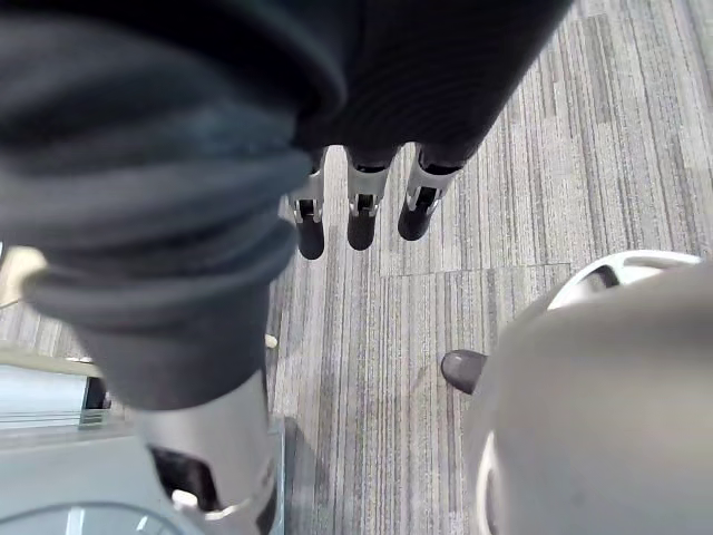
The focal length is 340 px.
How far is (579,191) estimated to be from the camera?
546 mm

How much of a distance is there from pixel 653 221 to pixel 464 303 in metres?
0.299

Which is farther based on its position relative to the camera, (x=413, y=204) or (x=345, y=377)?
(x=345, y=377)

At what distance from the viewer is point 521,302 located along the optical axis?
0.538m

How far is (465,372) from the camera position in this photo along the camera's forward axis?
1.700 feet

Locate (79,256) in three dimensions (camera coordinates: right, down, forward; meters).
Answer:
(-0.035, -0.003, 0.044)

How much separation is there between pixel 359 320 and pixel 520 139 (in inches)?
17.12

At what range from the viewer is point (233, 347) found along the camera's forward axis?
0.062 meters

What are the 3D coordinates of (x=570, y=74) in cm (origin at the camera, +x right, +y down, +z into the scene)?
(39.5, -36.9, 59.4)

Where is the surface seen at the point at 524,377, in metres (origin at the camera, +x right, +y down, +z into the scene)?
(0.080, 0.044, 0.154)

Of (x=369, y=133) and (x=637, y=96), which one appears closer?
(x=369, y=133)

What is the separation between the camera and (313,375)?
2.109ft

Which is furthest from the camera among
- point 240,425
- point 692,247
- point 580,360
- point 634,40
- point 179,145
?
point 634,40

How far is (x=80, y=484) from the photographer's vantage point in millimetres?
308

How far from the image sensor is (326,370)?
0.635m

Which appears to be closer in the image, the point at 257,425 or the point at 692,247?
the point at 257,425

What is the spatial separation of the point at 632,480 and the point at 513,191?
0.570 meters

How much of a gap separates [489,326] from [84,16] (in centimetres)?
58.3

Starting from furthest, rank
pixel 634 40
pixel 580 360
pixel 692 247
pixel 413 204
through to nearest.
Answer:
pixel 634 40 > pixel 692 247 > pixel 413 204 > pixel 580 360

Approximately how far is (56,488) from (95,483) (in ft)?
0.113

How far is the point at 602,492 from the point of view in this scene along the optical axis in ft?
0.338

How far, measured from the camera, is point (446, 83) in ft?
0.205

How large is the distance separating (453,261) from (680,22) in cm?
55.3
